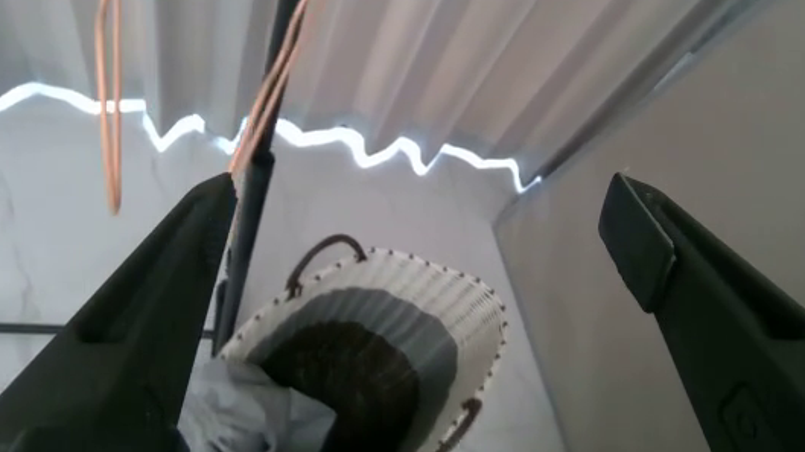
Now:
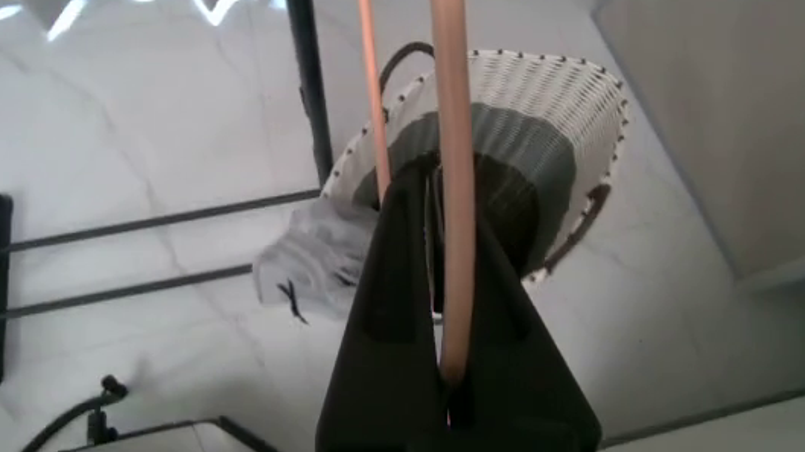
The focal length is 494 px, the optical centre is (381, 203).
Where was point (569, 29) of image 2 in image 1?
[472, 234]
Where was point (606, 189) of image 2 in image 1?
[478, 404]
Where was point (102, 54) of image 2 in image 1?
[31, 143]
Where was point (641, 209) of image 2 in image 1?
[508, 413]
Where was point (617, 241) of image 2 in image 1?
[483, 442]
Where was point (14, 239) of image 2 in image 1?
out of view
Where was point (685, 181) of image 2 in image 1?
[549, 394]
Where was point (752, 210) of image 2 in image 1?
[600, 435]
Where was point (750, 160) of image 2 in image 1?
[602, 388]
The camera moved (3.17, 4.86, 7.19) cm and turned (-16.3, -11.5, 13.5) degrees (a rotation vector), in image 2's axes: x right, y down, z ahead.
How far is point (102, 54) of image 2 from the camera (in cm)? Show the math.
In image 1: (31, 143)
Lens distortion: small
With the camera's turn undone = (31, 143) rotated by (16.3, 11.5, -13.5) degrees = (130, 78)
Shift in x = 130 − 102 = 28 px
Pixels from centre = 130 − 381 = -251 px
Depth = (focal length × move right − pixels from centre × move ahead) ÷ shift = (494 × 3.17 − (-251) × 7.19) ÷ 28 = (1565.98 − (-1804.69)) ÷ 28 = 3370.67 ÷ 28 = 120.4 cm
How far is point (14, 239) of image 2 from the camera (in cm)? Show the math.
In image 1: out of view, so can't triangulate
Estimated depth ≈ 106.7 cm
